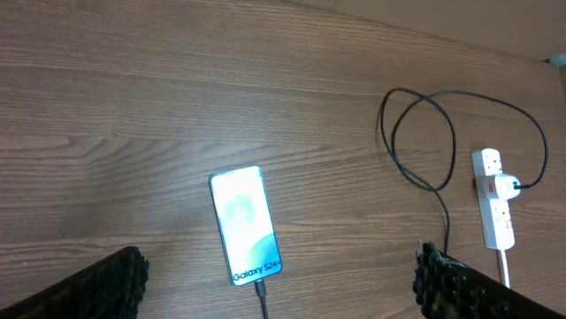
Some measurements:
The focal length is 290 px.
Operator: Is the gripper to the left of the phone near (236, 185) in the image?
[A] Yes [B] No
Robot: B
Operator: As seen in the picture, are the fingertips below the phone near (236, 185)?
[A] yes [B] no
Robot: A
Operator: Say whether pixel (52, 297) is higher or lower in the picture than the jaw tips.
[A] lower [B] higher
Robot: A
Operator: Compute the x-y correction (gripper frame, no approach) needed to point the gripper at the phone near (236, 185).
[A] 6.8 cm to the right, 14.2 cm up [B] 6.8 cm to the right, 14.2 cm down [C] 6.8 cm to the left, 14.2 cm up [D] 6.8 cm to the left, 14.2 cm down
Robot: D
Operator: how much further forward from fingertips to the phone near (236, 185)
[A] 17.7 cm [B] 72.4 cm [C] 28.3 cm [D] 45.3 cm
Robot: C
